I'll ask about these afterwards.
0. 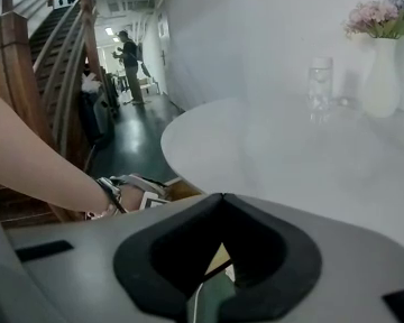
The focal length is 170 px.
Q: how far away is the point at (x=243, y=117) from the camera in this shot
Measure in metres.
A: 0.471
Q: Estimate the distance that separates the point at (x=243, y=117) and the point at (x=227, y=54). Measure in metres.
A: 0.881
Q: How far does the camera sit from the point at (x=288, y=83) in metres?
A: 0.674
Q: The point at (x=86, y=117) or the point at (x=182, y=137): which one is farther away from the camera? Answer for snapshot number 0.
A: point at (x=86, y=117)
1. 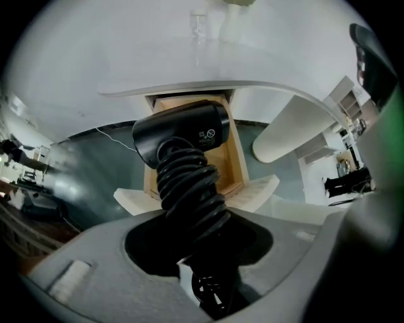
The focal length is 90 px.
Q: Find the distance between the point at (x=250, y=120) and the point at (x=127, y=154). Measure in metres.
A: 1.422
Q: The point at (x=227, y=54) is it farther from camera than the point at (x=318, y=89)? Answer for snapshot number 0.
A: yep
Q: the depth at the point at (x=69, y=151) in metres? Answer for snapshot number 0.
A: 1.357
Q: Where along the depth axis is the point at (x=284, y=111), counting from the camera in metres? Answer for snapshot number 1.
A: 0.494
